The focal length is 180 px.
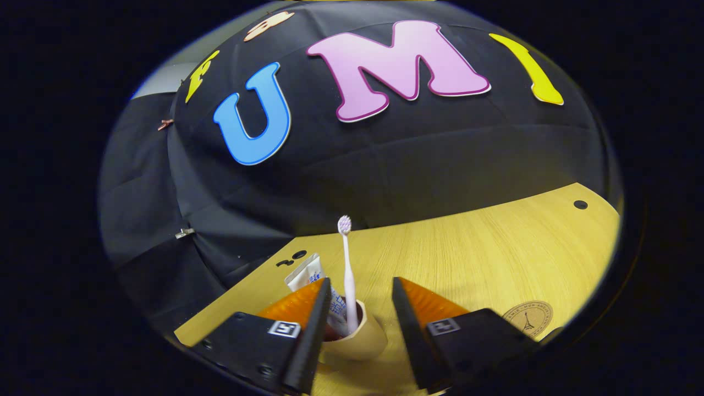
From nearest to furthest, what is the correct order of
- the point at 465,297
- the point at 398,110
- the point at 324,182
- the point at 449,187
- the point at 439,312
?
the point at 439,312 < the point at 465,297 < the point at 398,110 < the point at 449,187 < the point at 324,182

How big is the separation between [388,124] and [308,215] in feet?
1.311

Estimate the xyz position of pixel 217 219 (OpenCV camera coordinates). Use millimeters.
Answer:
(-583, 76, 596)

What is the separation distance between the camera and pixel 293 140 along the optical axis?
15.90 inches

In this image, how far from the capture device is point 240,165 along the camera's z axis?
0.480 metres

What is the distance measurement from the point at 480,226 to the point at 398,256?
220mm

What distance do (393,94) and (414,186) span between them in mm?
254

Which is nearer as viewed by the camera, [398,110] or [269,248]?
[398,110]

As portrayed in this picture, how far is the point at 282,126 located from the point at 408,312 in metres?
0.469

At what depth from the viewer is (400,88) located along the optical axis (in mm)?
281

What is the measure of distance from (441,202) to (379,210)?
0.178m

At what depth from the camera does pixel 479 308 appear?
153 millimetres

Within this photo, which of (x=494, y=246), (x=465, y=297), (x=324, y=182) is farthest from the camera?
(x=324, y=182)

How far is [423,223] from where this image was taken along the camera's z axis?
47.7 centimetres

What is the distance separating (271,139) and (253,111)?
0.406ft

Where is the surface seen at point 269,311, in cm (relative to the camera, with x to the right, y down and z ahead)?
(-5.3, 7.7, 8.3)

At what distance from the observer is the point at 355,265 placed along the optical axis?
0.395 meters

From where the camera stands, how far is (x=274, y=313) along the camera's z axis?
8.1 cm

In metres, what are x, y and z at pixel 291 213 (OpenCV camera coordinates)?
(-0.205, 0.036, 0.571)

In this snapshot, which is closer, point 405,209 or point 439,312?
point 439,312

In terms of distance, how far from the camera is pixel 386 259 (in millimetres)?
377

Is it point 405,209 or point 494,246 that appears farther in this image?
point 405,209

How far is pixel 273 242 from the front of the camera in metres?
0.652
